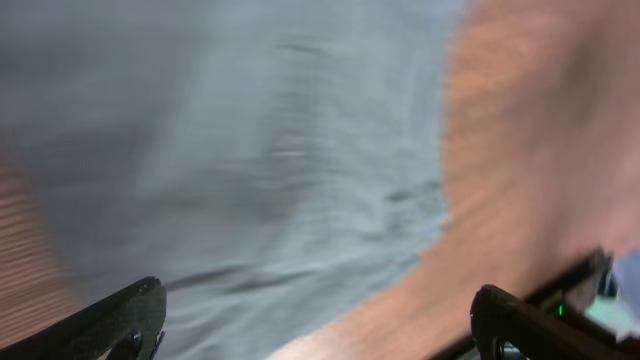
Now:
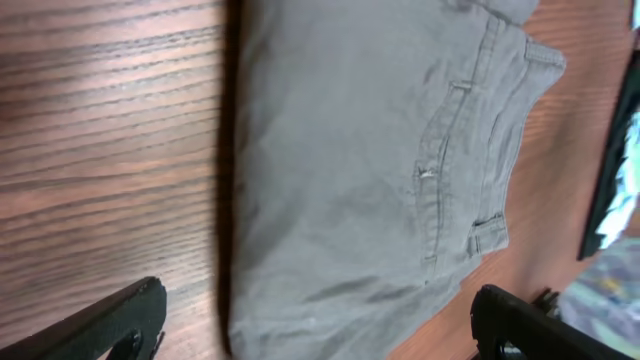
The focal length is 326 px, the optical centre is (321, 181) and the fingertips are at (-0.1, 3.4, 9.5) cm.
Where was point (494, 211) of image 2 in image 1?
[419, 181]
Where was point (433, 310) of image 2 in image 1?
[373, 288]
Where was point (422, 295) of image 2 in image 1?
[339, 276]
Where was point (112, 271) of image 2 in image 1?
out of view
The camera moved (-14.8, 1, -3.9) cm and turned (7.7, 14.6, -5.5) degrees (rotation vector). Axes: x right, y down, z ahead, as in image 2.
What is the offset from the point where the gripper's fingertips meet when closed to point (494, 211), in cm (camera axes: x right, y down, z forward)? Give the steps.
In image 1: (419, 181)
Lens distortion: small
With the camera's turn undone = (419, 181) rotated by (-7.7, -14.6, 5.5) degrees = (331, 230)
Shift in x = 331 - 494 = -163 px
Pixels from centre = 331 - 321 = 10 px
Depth = (focal length * move right - pixels from centre * move ahead) / shift = (326 * (-14.8) - 10 * (-3.9)) / (-163) = (-4824.8 - (-39)) / (-163) = -4785.8 / (-163) = 29.4 cm
Right of the camera ~ 15.8 cm
Down from the camera ~ 2.7 cm
From the fingertips = (right, down, depth) - fingertips = (15.8, 2.7, 29.4) - (-0.1, 3.4, 9.5) = (15.9, -0.7, 19.9) cm
Between the fingers? no
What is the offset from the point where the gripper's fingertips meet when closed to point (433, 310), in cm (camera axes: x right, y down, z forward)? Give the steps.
In image 1: (373, 288)
Lens distortion: small
With the camera's turn undone = (373, 288) rotated by (-7.7, -14.6, 5.5) degrees = (277, 339)
Shift in x = 277 - 433 = -156 px
Pixels from centre = 277 - 321 = -44 px
Depth = (focal length * move right - pixels from centre * move ahead) / shift = (326 * (-14.8) - (-44) * (-3.9)) / (-156) = (-4824.8 - 171.6) / (-156) = -4996.4 / (-156) = 32.0 cm
Right of the camera ~ 11.1 cm
Down from the camera ~ 12.8 cm
From the fingertips = (right, down, depth) - fingertips = (11.1, 12.8, 32.0) - (-0.1, 3.4, 9.5) = (11.2, 9.4, 22.5) cm
Between the fingers? no
